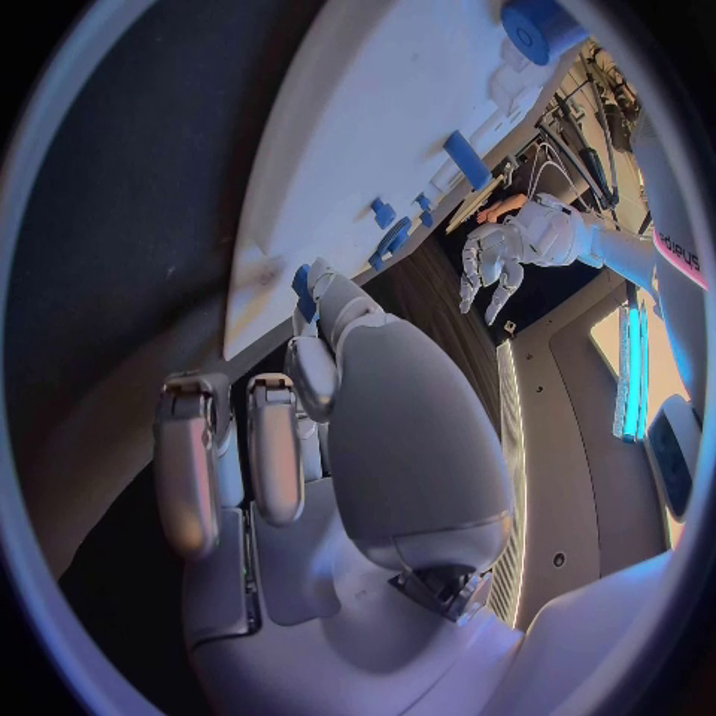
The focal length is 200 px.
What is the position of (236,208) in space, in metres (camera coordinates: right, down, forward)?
(-0.047, -0.049, 0.065)

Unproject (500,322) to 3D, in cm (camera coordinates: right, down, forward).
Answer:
(244.4, -46.5, 278.7)

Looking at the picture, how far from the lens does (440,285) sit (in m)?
1.800

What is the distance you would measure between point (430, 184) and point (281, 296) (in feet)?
0.637

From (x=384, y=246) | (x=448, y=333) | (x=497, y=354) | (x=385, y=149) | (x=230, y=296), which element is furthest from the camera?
(x=497, y=354)

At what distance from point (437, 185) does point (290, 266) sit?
0.197 meters

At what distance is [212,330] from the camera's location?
11.5 centimetres

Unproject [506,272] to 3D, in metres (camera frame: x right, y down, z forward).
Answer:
(0.273, -0.122, 0.284)

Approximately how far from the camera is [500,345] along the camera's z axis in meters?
2.855

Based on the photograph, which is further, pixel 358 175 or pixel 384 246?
pixel 384 246

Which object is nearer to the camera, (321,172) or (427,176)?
(321,172)

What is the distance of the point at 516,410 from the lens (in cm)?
178.5

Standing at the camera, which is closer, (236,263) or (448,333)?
(236,263)

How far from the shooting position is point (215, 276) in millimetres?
84

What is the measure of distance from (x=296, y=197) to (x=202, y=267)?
0.162 ft

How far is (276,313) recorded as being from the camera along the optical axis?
0.186m

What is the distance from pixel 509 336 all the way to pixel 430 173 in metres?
3.648

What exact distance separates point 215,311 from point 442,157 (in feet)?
0.638

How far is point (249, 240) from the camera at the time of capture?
7.7 cm

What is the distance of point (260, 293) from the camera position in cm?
12.5

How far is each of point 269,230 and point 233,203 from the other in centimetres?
1.8

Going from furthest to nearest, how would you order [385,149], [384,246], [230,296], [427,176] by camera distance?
1. [384,246]
2. [427,176]
3. [230,296]
4. [385,149]

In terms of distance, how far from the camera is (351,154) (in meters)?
0.063
